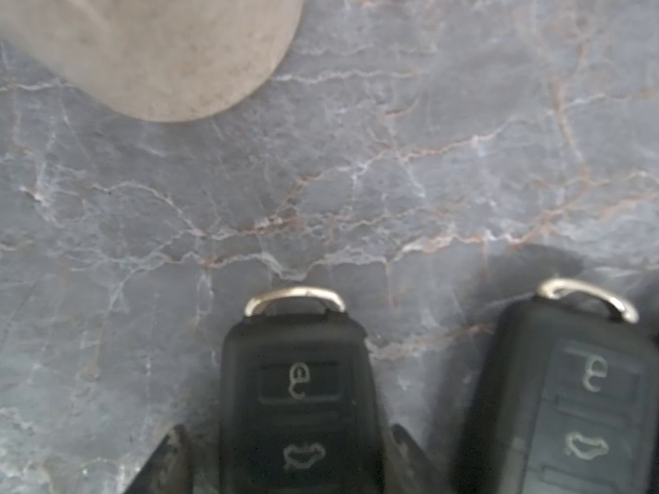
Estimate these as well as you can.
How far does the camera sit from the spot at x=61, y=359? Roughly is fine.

9 centimetres

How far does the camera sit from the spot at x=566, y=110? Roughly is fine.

10 centimetres

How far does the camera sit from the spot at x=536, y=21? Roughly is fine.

10 centimetres

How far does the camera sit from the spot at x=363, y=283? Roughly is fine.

10 centimetres

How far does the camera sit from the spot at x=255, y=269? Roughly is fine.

10 centimetres

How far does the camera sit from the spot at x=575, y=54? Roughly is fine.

10 centimetres

